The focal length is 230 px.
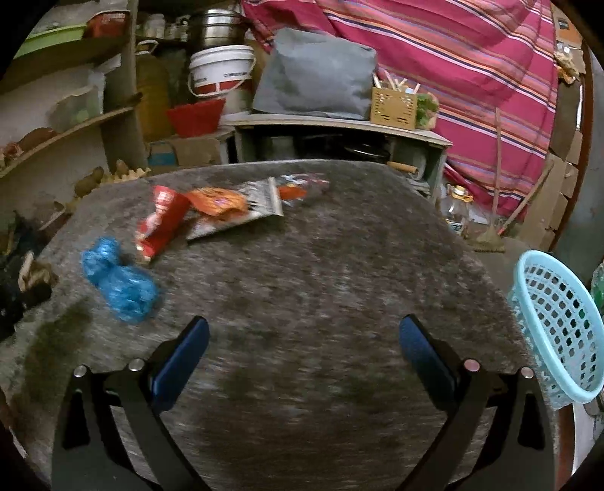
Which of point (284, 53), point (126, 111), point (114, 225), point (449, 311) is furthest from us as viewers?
point (284, 53)

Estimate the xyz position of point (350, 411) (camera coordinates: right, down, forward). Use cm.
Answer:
(2.9, 10.0, 11.5)

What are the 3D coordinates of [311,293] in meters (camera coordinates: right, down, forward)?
(0.007, 0.038, 0.193)

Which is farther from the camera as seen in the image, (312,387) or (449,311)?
(449,311)

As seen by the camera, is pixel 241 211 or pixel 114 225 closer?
pixel 241 211

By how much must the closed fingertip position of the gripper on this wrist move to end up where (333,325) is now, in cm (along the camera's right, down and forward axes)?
(2.1, 2.2, 3.8)

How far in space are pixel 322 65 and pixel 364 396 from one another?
0.869 meters

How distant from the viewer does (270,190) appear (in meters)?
0.263

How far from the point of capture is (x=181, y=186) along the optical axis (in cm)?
36.6

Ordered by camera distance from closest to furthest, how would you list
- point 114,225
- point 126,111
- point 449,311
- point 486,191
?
point 449,311 → point 114,225 → point 126,111 → point 486,191

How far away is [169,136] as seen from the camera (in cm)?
76.1

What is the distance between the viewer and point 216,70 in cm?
69.8

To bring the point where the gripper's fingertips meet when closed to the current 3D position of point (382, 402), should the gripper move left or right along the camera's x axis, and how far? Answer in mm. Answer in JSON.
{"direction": "right", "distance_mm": 49}

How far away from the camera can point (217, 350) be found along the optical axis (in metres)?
0.147

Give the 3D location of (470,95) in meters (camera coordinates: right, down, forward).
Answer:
(0.838, -0.764, 0.746)

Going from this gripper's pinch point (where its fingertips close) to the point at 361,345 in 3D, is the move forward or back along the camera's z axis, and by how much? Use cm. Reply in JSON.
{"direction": "forward", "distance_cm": 2.3}

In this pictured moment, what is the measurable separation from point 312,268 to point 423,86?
1.113 m

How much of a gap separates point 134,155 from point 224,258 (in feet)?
2.610

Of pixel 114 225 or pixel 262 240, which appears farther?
pixel 114 225

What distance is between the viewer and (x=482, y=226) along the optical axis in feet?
3.611

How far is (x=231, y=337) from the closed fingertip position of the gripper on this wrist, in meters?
0.067

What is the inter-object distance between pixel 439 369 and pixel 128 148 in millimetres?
1013

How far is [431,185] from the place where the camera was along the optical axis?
0.733 meters

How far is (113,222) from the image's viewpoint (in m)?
0.291

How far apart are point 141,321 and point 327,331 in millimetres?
161

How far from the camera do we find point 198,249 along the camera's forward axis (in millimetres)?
239

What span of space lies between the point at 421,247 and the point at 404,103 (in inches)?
24.72
